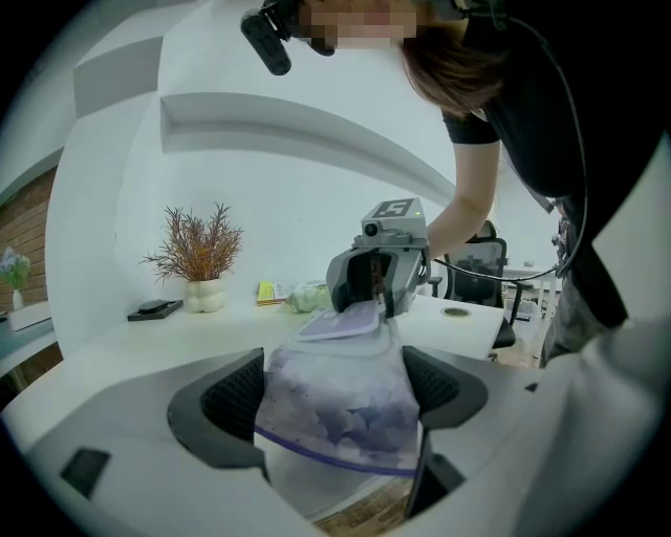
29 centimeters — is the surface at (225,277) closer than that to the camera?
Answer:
no
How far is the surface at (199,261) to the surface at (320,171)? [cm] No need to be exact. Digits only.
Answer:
59
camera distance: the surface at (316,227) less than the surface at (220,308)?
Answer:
no
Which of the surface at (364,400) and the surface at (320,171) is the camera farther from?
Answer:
surface at (320,171)
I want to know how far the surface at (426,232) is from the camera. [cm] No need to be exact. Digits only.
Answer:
18
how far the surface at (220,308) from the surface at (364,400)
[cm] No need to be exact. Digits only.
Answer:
43
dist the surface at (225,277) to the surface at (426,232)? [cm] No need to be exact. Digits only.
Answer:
61
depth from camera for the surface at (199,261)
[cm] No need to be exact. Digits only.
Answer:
30
